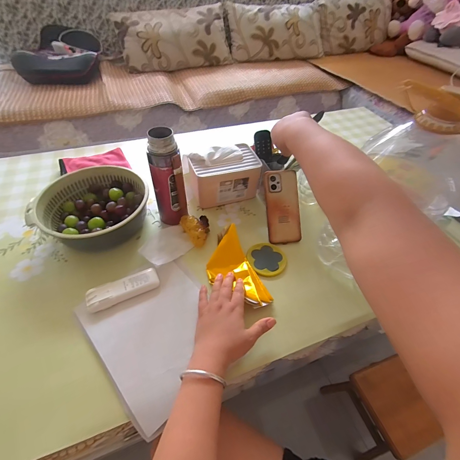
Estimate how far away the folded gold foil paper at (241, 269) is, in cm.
50.1
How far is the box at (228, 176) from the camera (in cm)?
63.9
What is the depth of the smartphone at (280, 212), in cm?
57.1
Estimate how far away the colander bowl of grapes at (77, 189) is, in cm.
57.2
